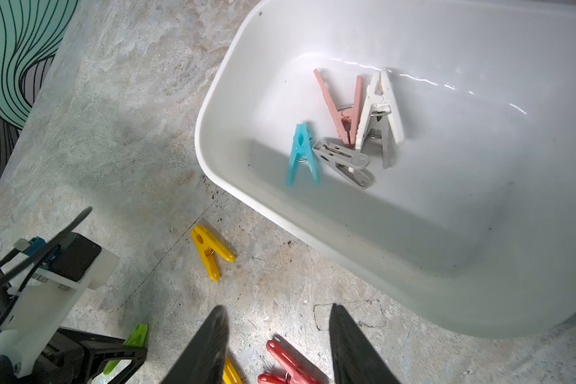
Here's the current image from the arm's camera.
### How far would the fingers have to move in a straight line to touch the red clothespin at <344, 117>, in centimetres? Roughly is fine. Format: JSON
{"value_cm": 17}

